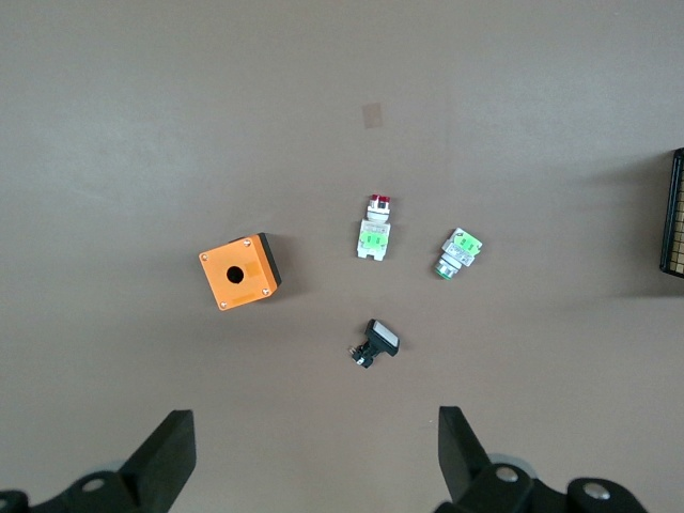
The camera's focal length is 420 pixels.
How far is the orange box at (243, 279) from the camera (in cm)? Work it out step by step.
Physical size: about 7.8 cm
Endpoints: (230, 242), (251, 302)
Size in the image = sqrt((251 - 230)^2 + (302 - 242)^2) = 64 px
Distance = focal length * physical size / size in the image = 420 * 7.8 / 64 = 51.2 cm
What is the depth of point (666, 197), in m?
0.529
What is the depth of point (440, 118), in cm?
52.5
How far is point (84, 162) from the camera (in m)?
0.561
